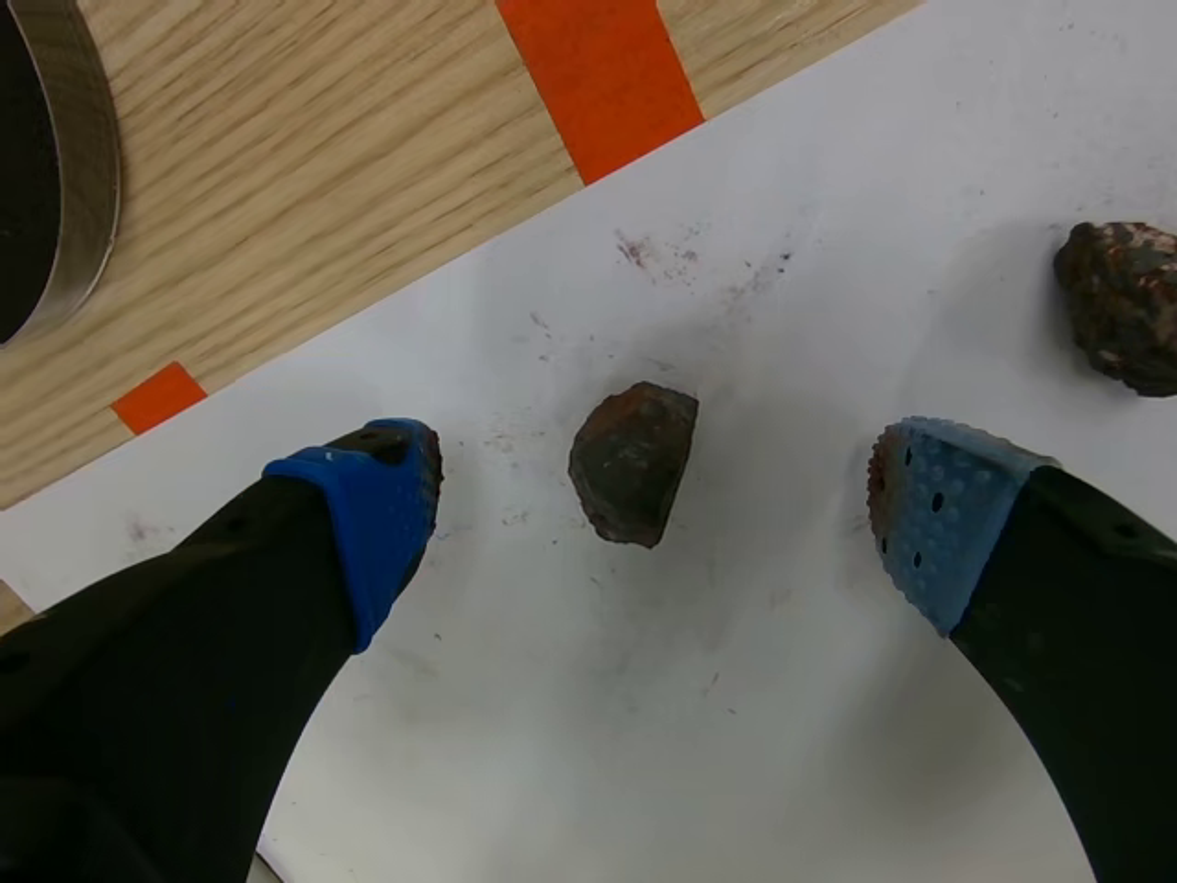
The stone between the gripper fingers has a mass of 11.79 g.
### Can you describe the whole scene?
Two dark gripper fingers with blue textured tips are spread on either side of a rough dark stone on a smudged white surface. A second knobbly stone is at the right edge. Light wood with orange strips runs across the upper left, where part of a rounded metal-rimmed object is also visible.

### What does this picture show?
It shows an open gripper with blue fingertips over a dark stone on a white surface, with another stone to the right.

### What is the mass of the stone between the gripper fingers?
11.79 g

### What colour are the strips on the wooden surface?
The strips are orange.

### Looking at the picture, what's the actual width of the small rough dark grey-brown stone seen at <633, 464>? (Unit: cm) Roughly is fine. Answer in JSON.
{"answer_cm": 2}

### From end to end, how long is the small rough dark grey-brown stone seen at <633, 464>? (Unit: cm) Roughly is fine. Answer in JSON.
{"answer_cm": 3}

